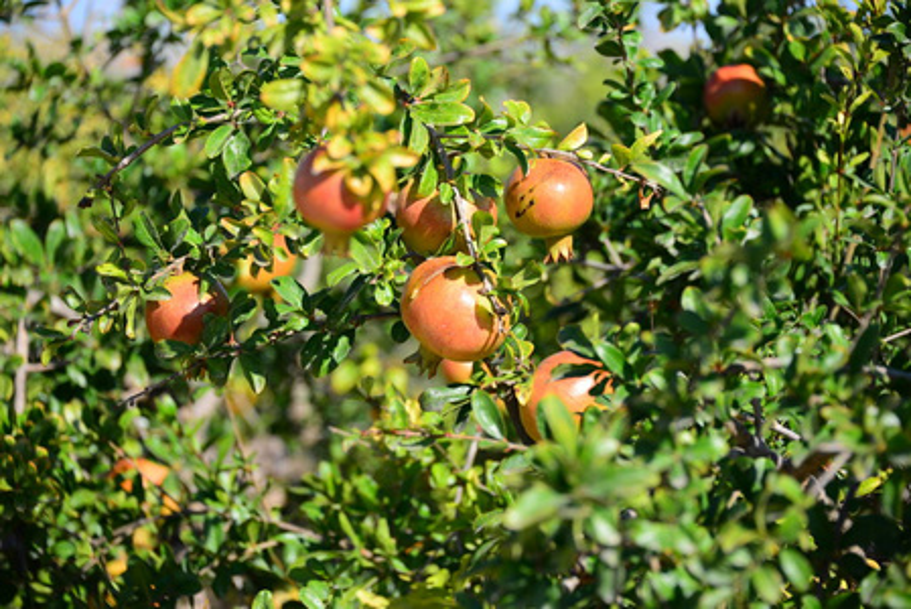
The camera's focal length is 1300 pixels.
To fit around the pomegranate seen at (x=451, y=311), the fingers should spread 9.2 centimeters.
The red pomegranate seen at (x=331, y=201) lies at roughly 91.7 centimeters from the camera.
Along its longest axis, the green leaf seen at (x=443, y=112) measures 5.2 centimeters.
